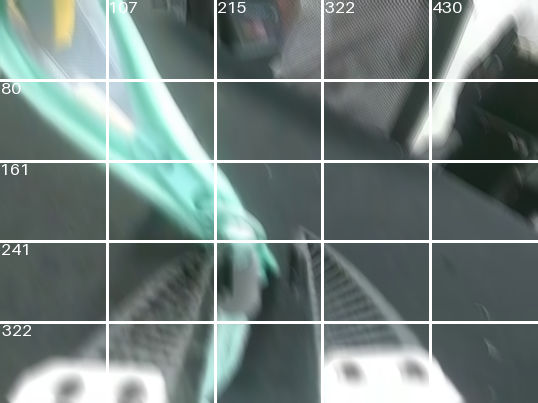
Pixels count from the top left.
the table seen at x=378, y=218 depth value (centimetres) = 36.4
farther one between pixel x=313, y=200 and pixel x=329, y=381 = pixel x=313, y=200
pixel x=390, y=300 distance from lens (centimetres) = 29.4
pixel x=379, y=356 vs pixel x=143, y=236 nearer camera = pixel x=379, y=356
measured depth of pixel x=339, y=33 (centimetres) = 53.9
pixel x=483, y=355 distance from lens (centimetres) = 27.4
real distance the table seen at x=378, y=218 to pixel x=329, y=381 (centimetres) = 30.4
